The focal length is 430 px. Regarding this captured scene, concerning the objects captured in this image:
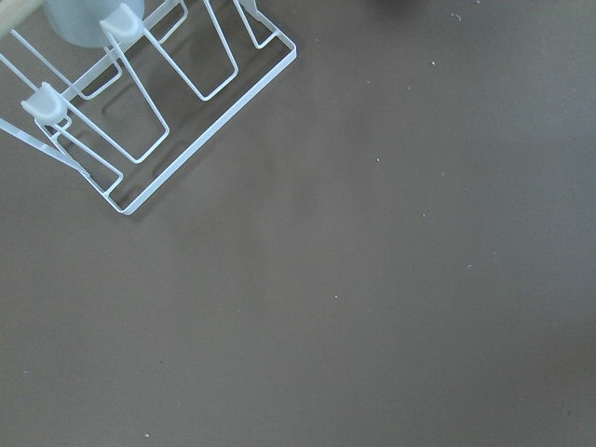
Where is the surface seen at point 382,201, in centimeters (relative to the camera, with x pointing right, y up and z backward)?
(7.7, 2.2, -39.7)

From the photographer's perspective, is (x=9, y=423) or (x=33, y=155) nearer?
(x=9, y=423)

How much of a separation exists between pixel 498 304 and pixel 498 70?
221mm

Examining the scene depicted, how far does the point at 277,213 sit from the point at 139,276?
0.14 meters

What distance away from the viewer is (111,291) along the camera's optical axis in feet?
1.29

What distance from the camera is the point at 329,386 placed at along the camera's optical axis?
373 millimetres

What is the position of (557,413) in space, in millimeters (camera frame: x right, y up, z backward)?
(218, -158, -363)

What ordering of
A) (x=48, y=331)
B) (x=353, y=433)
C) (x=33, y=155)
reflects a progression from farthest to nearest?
(x=33, y=155)
(x=48, y=331)
(x=353, y=433)

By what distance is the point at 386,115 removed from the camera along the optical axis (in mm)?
410

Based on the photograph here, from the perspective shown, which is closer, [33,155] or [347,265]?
[347,265]

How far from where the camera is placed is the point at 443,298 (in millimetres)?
381

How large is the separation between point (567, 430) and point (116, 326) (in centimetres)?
39.8

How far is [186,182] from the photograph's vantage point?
408 mm

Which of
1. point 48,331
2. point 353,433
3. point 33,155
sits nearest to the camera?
point 353,433

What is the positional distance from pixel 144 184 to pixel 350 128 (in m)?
0.20

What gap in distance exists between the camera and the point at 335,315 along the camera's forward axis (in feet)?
1.26

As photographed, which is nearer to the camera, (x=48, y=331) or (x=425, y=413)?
(x=425, y=413)

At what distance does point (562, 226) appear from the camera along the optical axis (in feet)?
1.27

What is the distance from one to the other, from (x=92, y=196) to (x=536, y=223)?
0.41m

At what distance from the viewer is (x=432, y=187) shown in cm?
39.7

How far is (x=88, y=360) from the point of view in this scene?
0.39 metres

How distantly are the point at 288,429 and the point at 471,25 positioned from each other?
0.41 metres

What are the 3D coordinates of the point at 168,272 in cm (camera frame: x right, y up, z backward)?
(-11.9, -4.2, -39.5)
